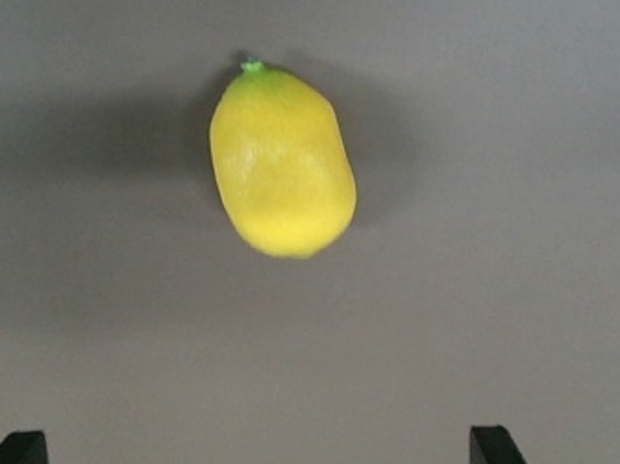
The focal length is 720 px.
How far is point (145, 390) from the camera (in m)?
0.425
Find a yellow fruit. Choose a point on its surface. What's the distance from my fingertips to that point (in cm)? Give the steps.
Where the fingertips would meet: at (260, 437), depth ≈ 16.4 cm
Yellow fruit: at (280, 163), depth ≈ 29.4 cm
Forward = object depth − fingertip depth = 29.4 − 16.4 = 13.0 cm
Right of the fingertips ≈ 0.0 cm
Down from the fingertips ≈ -6.5 cm
Total distance = √(forward² + right² + down²) = √(13.0² + 0.0² + (-6.5)²) = 14.5 cm
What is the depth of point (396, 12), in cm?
32.1
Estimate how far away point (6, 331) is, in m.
0.408
